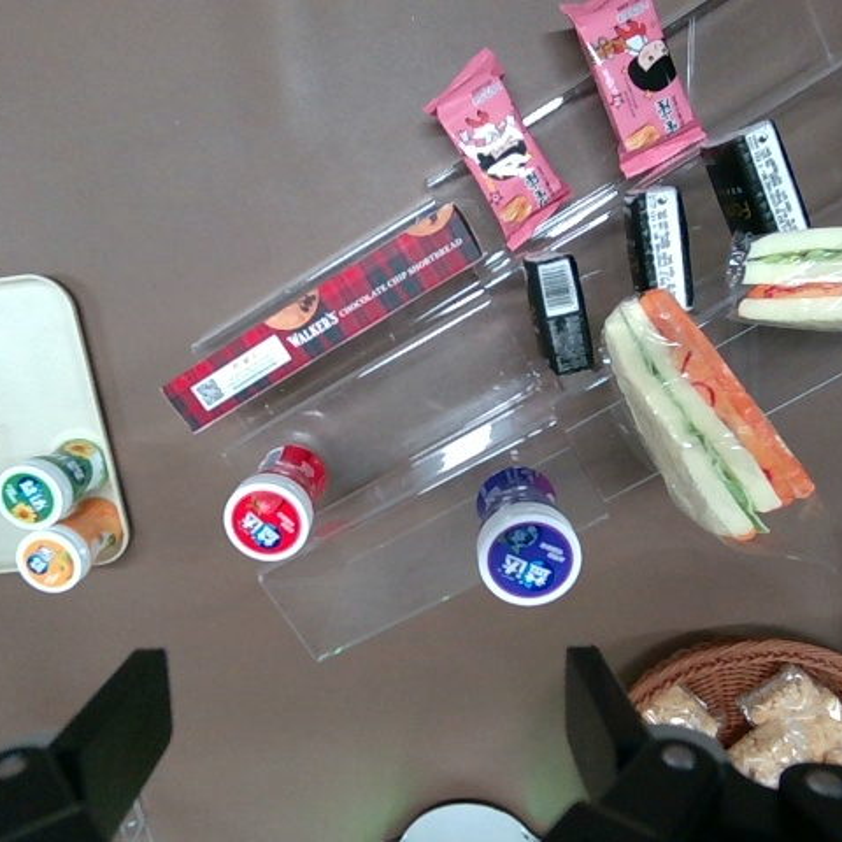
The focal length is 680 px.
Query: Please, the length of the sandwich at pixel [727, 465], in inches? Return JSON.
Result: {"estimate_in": 5.4}
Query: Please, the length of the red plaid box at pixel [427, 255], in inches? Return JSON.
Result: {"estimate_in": 9.3}
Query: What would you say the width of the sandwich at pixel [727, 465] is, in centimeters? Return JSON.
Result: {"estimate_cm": 6.2}
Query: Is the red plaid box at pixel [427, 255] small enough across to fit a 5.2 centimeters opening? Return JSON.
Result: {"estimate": true}
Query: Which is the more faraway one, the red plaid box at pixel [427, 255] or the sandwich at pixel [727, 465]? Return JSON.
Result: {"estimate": "red plaid box"}
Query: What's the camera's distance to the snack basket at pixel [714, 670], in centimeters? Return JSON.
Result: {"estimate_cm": 59.5}
